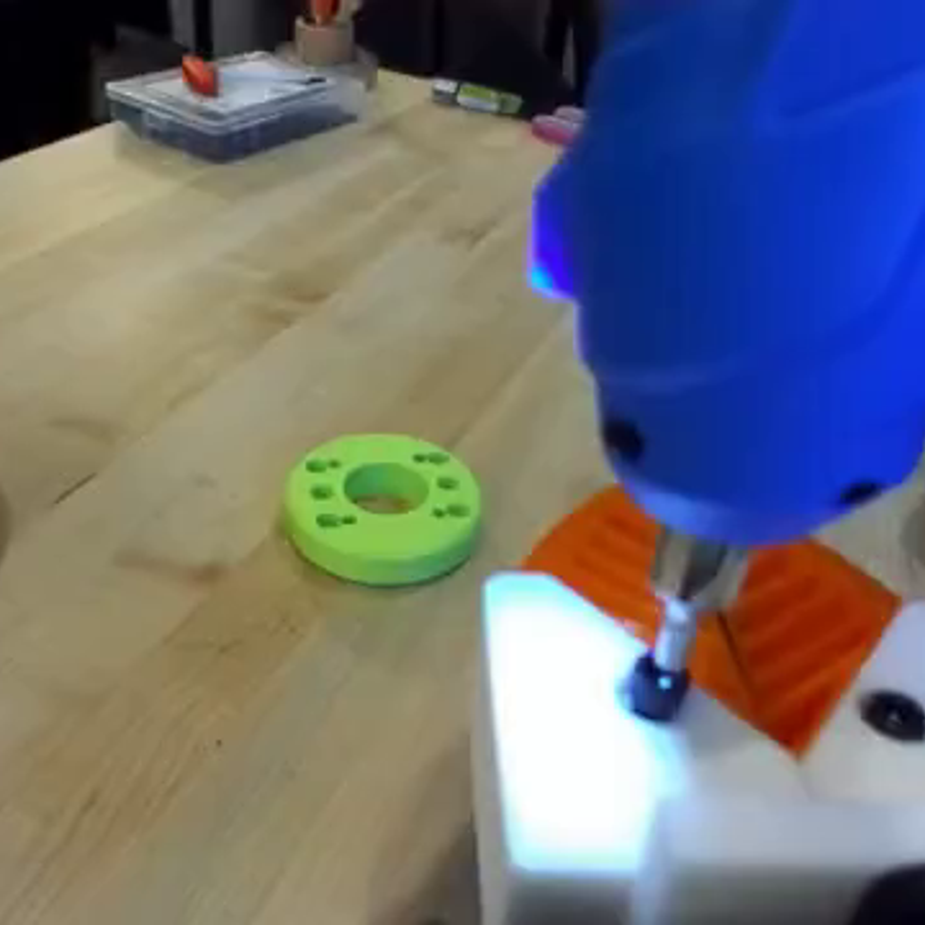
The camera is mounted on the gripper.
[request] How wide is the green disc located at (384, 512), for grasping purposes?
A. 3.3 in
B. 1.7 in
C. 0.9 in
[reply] A
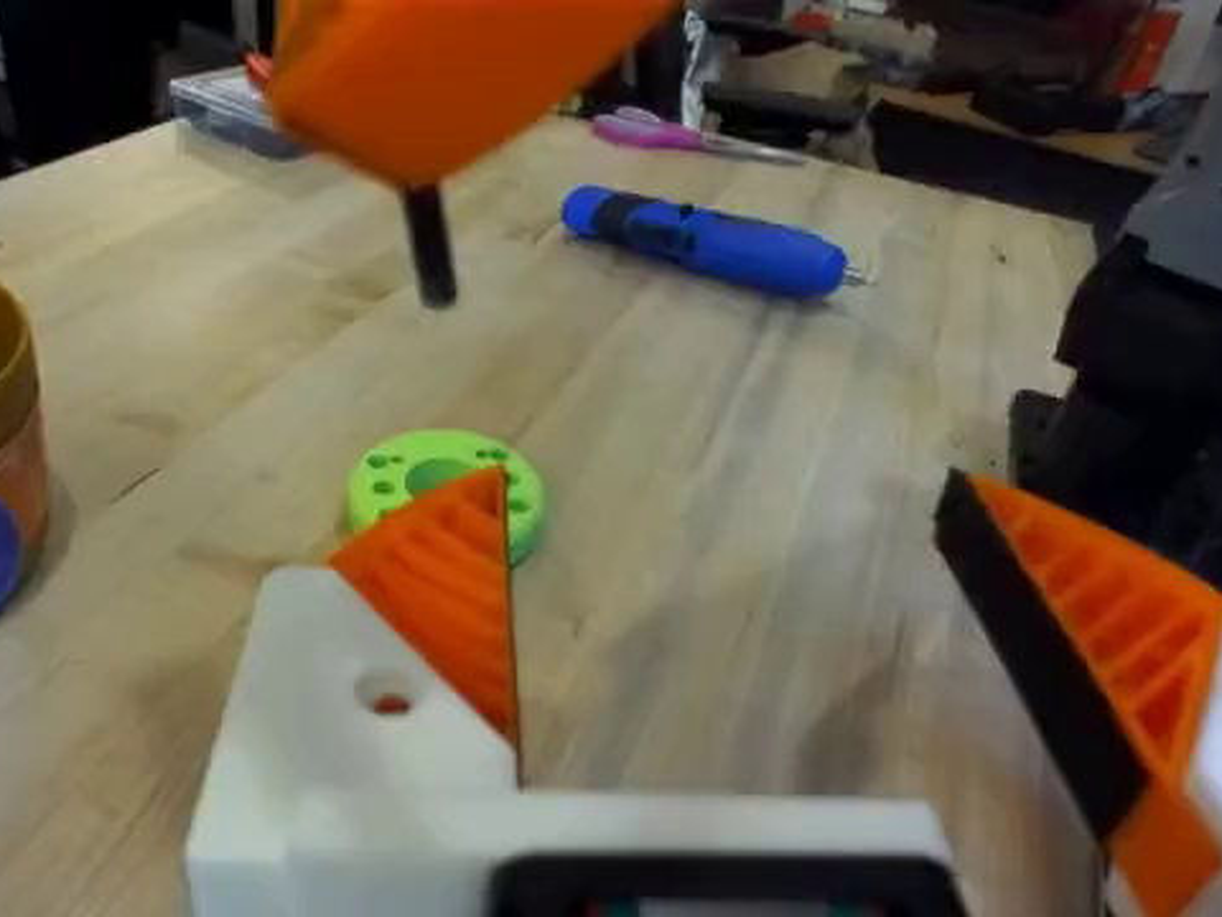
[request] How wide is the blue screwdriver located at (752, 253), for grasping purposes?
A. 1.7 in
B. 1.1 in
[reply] A
